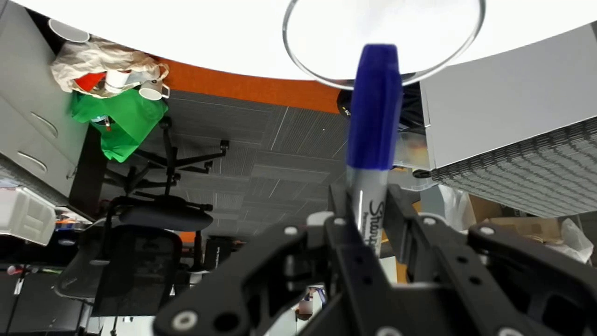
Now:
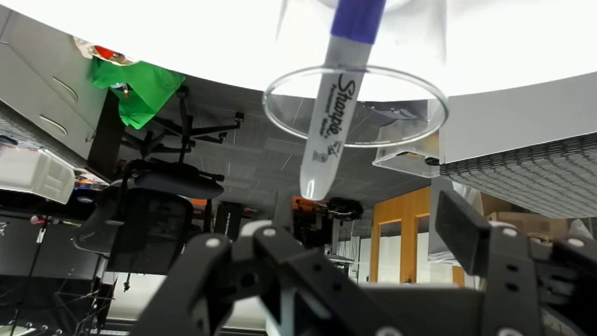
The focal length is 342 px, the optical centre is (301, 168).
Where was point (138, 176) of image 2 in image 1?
[123, 213]
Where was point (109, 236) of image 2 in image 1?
[93, 282]
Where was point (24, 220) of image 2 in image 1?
[1, 271]
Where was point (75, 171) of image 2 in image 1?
[56, 210]
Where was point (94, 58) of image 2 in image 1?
[74, 92]
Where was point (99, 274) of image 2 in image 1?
[83, 324]
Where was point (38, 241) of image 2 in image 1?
[16, 292]
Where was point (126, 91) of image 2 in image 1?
[107, 124]
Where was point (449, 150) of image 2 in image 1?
[437, 155]
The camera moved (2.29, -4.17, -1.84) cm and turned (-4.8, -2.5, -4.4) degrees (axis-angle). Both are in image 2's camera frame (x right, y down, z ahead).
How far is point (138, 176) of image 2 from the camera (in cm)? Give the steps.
In image 1: (123, 213)
Lens distortion: small
Corrected for the turn = (123, 213) rotated by (4.8, 2.5, 4.4) degrees = (141, 171)
Parallax in y = 171 - 176 = -5 px, too small to triangulate
Estimated depth ≈ 220.7 cm
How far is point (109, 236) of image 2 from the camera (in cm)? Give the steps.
In image 1: (93, 282)
Lens distortion: small
Corrected for the turn = (93, 282) rotated by (4.8, 2.5, 4.4) degrees = (111, 234)
Parallax in x = 111 - 109 = 2 px, too small to triangulate
Estimated depth ≈ 283.4 cm
